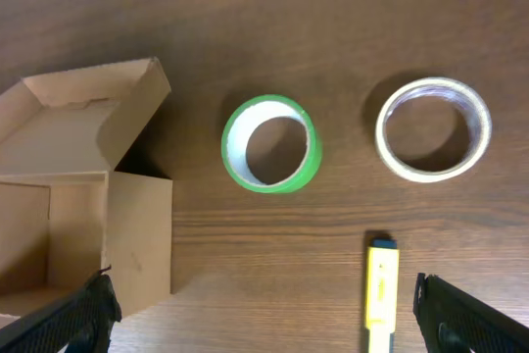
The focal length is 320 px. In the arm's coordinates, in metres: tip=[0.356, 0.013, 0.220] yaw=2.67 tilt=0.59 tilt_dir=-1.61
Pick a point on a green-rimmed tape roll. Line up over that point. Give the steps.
Green-rimmed tape roll: pixel (267, 107)
Where the gripper would land: (331, 233)
Error right in the picture: about -0.056 m
Error up in the picture: about 0.122 m
Picture right, in the arm's axes = (cos(yaw), sin(yaw)) = (cos(2.67), sin(2.67)) = (-0.891, 0.454)
Picture up, in the arm's axes = (-sin(yaw), cos(yaw)) = (-0.454, -0.891)
Move = error right * picture right + error up * picture up = -0.056 * (-0.891, 0.454) + 0.122 * (-0.454, -0.891) = (-0.005, -0.134) m
Goal = tip + move = (0.356, 0.013) + (-0.005, -0.134) = (0.351, -0.121) m
Distance to move = sqrt((-0.005)^2 + (-0.134)^2) = 0.134 m
Already lined up (within 0.02 m)? 0.134 >= 0.02, so no
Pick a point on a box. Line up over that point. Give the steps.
Box: pixel (63, 217)
Where the gripper would land: (331, 233)
Error right in the picture: about -0.344 m
Error up in the picture: about 0.011 m
Picture right, in the arm's axes = (cos(yaw), sin(yaw)) = (cos(2.67), sin(2.67)) = (-0.891, 0.454)
Picture up, in the arm's axes = (-sin(yaw), cos(yaw)) = (-0.454, -0.891)
Move = error right * picture right + error up * picture up = -0.344 * (-0.891, 0.454) + 0.011 * (-0.454, -0.891) = (0.302, -0.166) m
Goal = tip + move = (0.356, 0.013) + (0.302, -0.166) = (0.658, -0.153) m
Distance to move = sqrt(0.302^2 + (-0.166)^2) = 0.345 m
Already lined up (within 0.02 m)? 0.345 >= 0.02, so no
